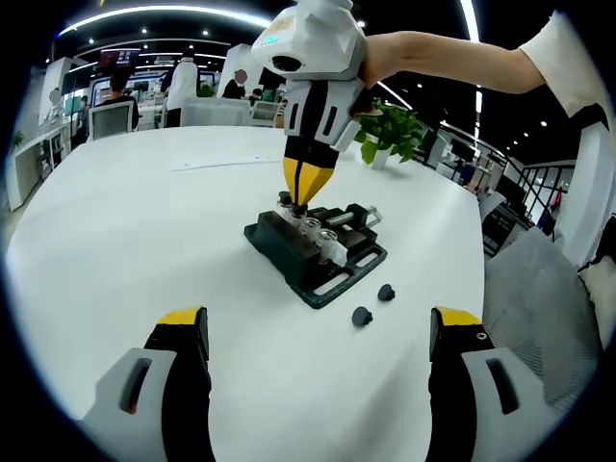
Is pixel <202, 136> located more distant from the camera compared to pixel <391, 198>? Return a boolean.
true

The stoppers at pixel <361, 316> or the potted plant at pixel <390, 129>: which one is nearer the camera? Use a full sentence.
Of the stoppers at pixel <361, 316> and the potted plant at pixel <390, 129>, the shallower in depth is the stoppers.

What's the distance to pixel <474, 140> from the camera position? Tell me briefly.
The camera sees pixel <474, 140> at a depth of 369.4cm.

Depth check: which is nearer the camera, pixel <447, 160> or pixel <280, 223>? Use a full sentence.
Of pixel <447, 160> and pixel <280, 223>, the camera is closer to pixel <280, 223>.

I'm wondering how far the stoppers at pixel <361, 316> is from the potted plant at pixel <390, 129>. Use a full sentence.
The potted plant at pixel <390, 129> and the stoppers at pixel <361, 316> are 68.2cm apart.

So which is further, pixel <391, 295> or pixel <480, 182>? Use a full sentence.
Seen from the camera, of pixel <391, 295> and pixel <480, 182> the further one is pixel <480, 182>.

